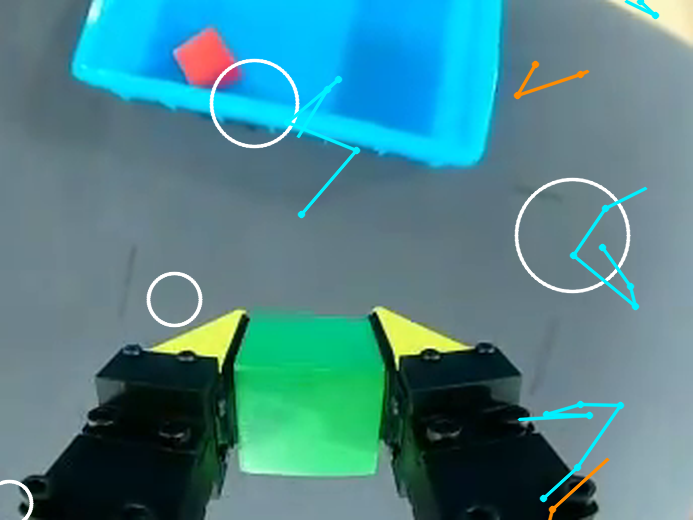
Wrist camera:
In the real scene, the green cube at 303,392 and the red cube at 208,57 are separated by 207 millimeters, point to point.
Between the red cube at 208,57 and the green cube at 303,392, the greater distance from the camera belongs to the red cube.
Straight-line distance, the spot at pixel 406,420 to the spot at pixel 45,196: 293 millimeters.
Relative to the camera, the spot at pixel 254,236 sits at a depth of 268 millimeters.
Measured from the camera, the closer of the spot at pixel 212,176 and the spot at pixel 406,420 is the spot at pixel 406,420.
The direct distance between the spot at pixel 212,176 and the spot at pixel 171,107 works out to 53 millimeters.
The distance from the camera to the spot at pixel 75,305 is 263 millimeters.
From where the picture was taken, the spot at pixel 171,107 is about 248 millimeters away.
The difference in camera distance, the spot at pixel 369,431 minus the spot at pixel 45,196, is -154 millimeters.
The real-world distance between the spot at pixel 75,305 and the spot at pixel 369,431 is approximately 257 millimeters.
